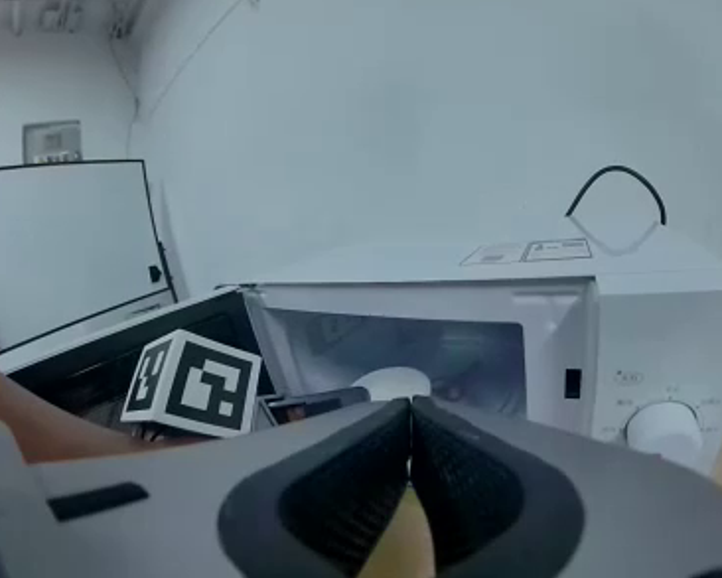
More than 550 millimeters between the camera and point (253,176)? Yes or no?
yes

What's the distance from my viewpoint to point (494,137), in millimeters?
581

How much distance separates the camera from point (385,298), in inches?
8.9

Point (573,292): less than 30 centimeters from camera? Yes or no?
yes

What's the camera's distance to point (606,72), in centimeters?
38.1

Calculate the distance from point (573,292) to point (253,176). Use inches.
48.5

